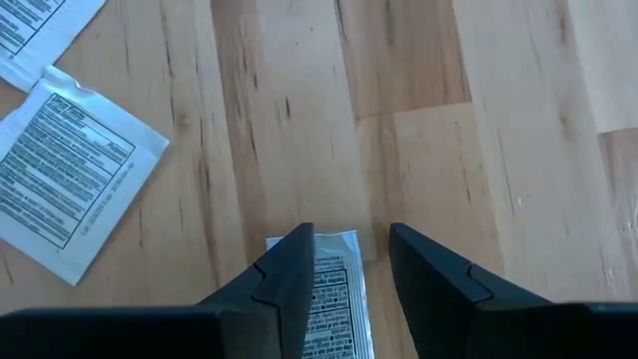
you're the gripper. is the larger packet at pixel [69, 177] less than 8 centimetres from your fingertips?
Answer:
no
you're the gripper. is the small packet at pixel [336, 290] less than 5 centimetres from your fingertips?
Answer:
yes
